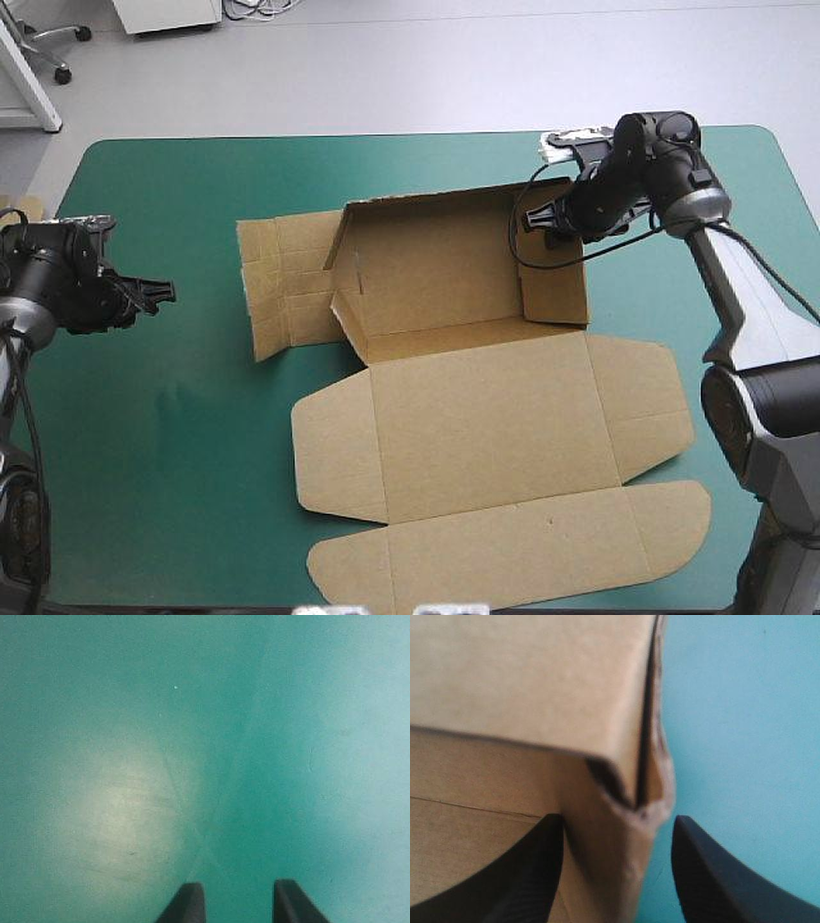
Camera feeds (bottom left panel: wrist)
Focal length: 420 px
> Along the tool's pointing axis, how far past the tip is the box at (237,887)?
8.9 cm
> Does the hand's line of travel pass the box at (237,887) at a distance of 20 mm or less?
no
